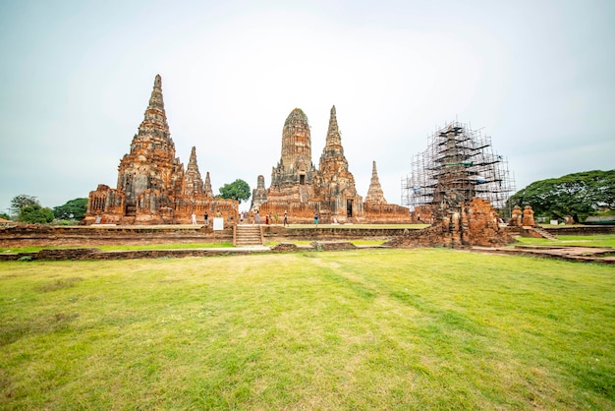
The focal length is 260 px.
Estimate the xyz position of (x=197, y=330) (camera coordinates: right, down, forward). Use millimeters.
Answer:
(-1366, 1562, 3246)

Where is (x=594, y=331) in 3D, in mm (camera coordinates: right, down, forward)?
(3363, 1477, 3047)

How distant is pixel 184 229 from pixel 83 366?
13185 millimetres

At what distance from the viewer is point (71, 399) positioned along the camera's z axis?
80.7 inches

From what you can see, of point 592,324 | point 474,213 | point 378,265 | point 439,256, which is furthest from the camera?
point 474,213

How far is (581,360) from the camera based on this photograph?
8.18ft

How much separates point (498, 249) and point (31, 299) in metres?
14.2

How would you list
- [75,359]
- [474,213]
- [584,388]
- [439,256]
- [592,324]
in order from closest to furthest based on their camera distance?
[584,388] → [75,359] → [592,324] → [439,256] → [474,213]

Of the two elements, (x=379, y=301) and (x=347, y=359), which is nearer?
(x=347, y=359)

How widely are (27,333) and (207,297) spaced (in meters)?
2.17

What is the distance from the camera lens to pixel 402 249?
12430 mm

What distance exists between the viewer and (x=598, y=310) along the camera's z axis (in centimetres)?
372

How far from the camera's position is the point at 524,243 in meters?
14.1

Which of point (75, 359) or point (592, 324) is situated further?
point (592, 324)

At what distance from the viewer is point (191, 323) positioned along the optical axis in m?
3.45

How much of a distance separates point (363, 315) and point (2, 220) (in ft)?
141

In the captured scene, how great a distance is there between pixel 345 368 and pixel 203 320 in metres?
2.11

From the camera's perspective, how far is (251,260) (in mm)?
9008

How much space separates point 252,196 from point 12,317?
3363 centimetres

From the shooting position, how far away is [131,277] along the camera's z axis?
6.09 meters

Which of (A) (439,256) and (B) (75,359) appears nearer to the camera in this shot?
(B) (75,359)

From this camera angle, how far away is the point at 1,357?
8.55ft

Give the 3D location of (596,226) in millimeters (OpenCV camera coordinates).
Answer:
(23456, 1712, 21109)
